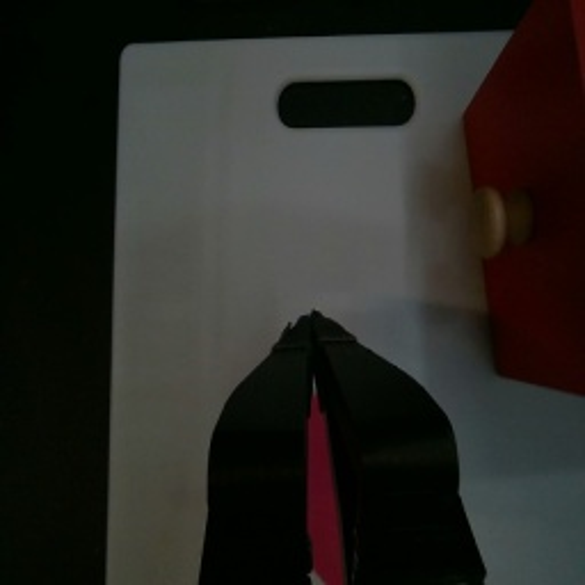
Tell me the distance from the camera to the spot at pixel <451, 391>. 20.6 cm
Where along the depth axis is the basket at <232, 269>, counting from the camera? not found
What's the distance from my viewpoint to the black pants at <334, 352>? black pants not found
Give a pixel on the board, and its distance along the optical axis in cm. <229, 229>, 22.3 cm
please estimate depth for the spot at pixel <67, 211> 23.3 cm
